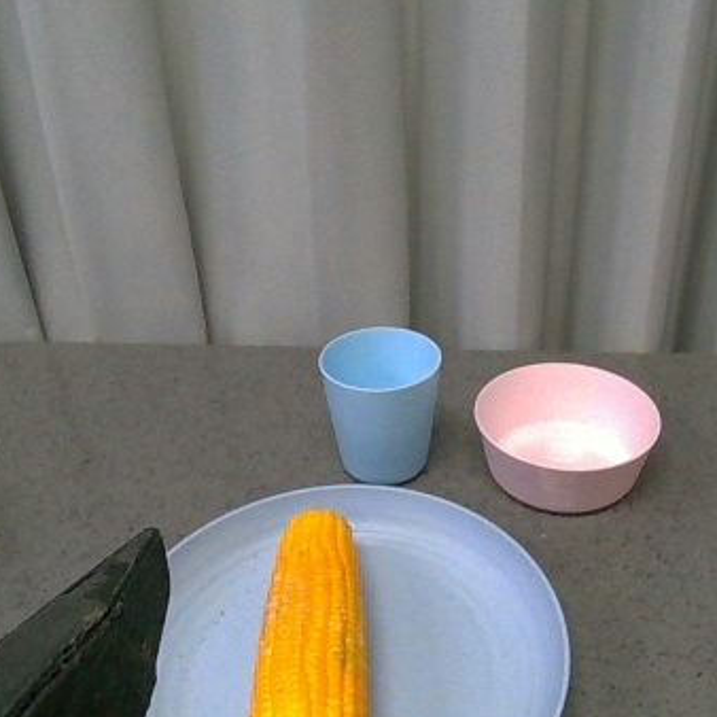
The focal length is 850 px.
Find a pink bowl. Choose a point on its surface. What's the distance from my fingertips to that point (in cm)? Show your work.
Where the fingertips would meet: at (495, 550), depth: about 10.0 cm
Pink bowl: at (567, 429), depth: about 59.4 cm
Ahead = object depth - fingertip depth = 59.4 - 10.0 = 49.4 cm
Right of the fingertips: about 8.9 cm
Down from the fingertips: about 2.6 cm
Distance = sqrt(ahead^2 + right^2 + down^2) = sqrt(49.4^2 + 8.9^2 + 2.6^2) = 50.3 cm
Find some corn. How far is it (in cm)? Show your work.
Pixel: (308, 705)
Edge pixels: (259, 654), (365, 654)
Apparent size = 365 - 259 = 106 px
Physical size: about 4.8 cm
Depth = focal length * physical size / apparent size = 850 * 4.8 / 106 = 38.5 cm
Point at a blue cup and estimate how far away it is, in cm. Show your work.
Pixel: (378, 372)
Edge pixels: (329, 405), (433, 405)
Apparent size = 433 - 329 = 104 px
Physical size: about 6.4 cm
Depth = focal length * physical size / apparent size = 850 * 6.4 / 104 = 52.3 cm
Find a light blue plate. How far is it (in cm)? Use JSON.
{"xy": [467, 641], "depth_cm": 43.3}
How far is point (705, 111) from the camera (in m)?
0.630
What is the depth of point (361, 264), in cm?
66.9
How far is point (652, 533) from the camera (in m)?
0.511
